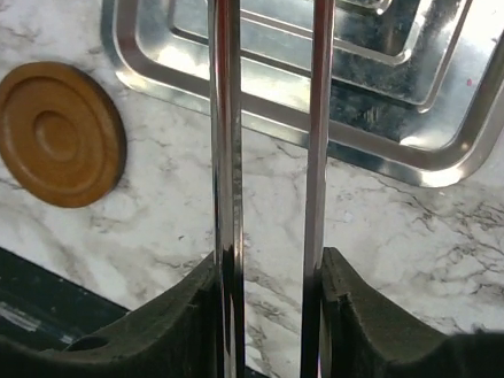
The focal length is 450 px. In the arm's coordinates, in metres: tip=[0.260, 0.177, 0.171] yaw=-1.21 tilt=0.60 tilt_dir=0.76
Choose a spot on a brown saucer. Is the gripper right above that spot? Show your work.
Brown saucer: at (56, 124)
Going straight down, the gripper lands at: (339, 153)
Error right in the picture ~ -0.213 m
Error up in the picture ~ 0.009 m
Picture right, in the arm's axes = (cos(yaw), sin(yaw)) = (cos(-1.21), sin(-1.21)) = (0.353, -0.936)
Picture up, in the arm's axes = (-sin(yaw), cos(yaw)) = (0.936, 0.353)
Move = error right * picture right + error up * picture up = -0.213 * (0.353, -0.936) + 0.009 * (0.936, 0.353) = (-0.067, 0.203) m
New position = tip + move = (0.260, 0.177) + (-0.067, 0.203) = (0.193, 0.380) m
Distance to move = sqrt((-0.067)**2 + 0.203**2) = 0.214 m
Lined up (within 0.02 m)? 0.214 >= 0.02, so no
